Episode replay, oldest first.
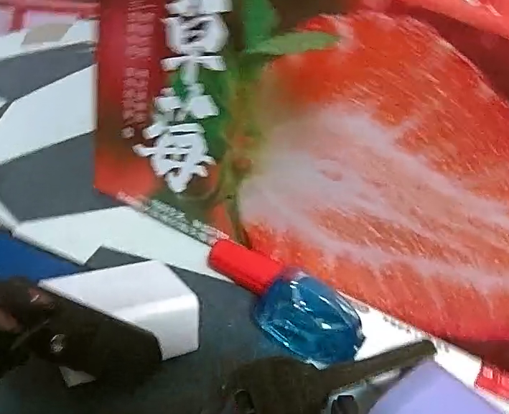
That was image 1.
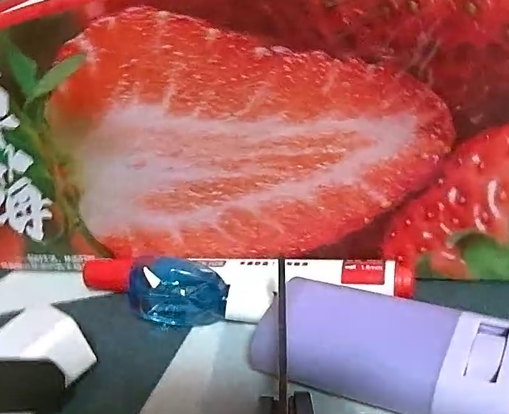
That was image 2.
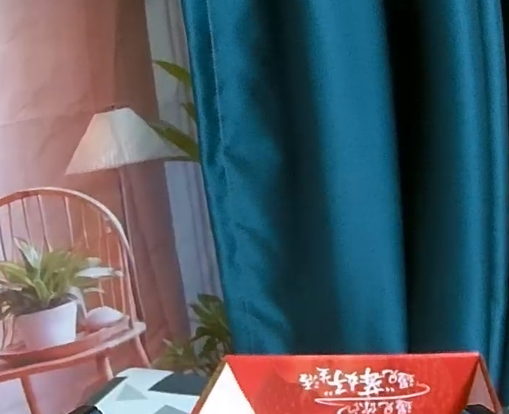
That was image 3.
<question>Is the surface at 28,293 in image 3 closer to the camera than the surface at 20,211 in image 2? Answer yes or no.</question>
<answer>No</answer>
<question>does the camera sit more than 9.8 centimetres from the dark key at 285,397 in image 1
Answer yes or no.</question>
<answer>Yes</answer>
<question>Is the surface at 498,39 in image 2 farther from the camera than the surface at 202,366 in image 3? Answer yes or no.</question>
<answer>No</answer>
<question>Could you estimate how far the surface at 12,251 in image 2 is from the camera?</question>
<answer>26.0 centimetres</answer>
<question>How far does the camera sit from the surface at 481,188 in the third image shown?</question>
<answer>60.5 centimetres</answer>
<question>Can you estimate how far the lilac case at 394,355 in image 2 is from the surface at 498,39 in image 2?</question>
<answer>10.4 centimetres</answer>
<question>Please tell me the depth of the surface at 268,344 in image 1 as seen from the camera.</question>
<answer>19.6 centimetres</answer>
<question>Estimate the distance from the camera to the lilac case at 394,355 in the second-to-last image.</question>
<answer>15.3 centimetres</answer>
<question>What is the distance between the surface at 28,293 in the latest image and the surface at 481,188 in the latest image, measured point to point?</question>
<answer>88.7 centimetres</answer>
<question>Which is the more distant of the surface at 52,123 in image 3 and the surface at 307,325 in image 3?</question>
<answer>The surface at 52,123 in image 3</answer>
